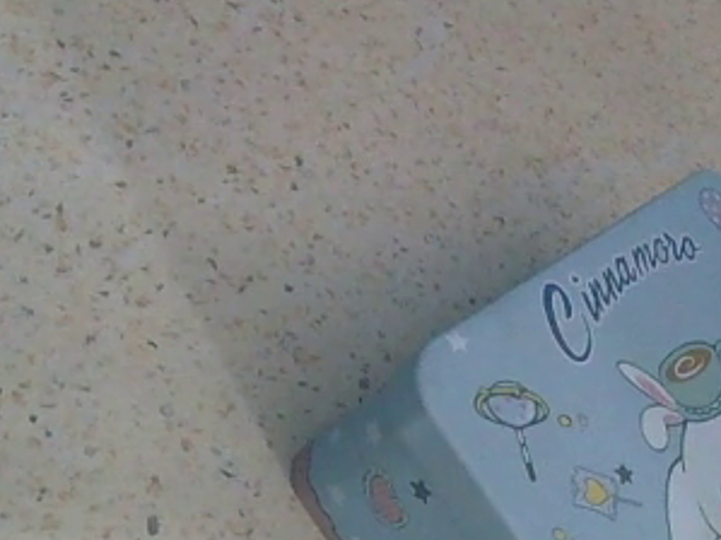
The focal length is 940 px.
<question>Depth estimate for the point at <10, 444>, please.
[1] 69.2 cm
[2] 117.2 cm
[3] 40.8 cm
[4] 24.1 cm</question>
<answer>[4]</answer>
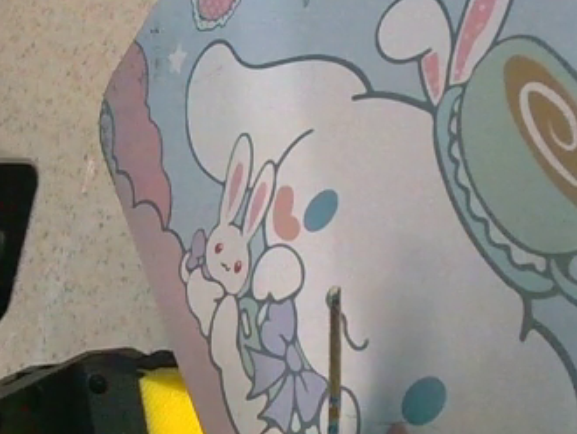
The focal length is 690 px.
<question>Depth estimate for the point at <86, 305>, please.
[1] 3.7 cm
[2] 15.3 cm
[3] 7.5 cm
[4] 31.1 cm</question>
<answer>[4]</answer>
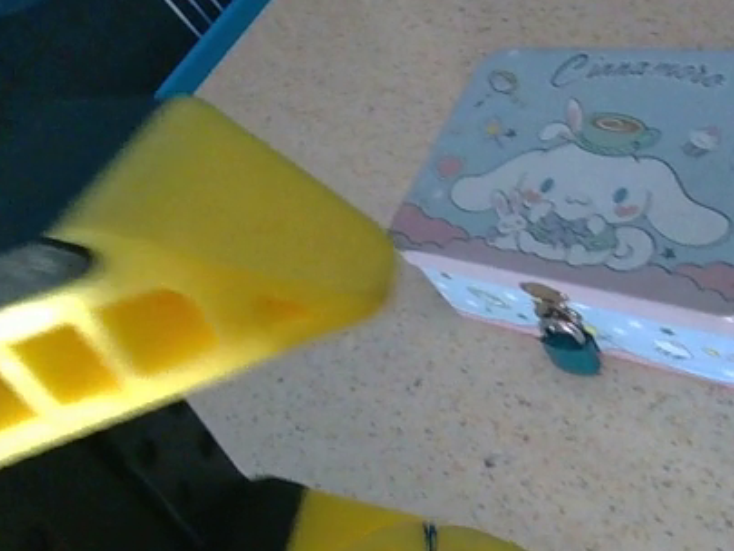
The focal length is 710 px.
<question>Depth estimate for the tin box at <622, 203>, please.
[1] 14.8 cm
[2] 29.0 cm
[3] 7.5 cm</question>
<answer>[2]</answer>
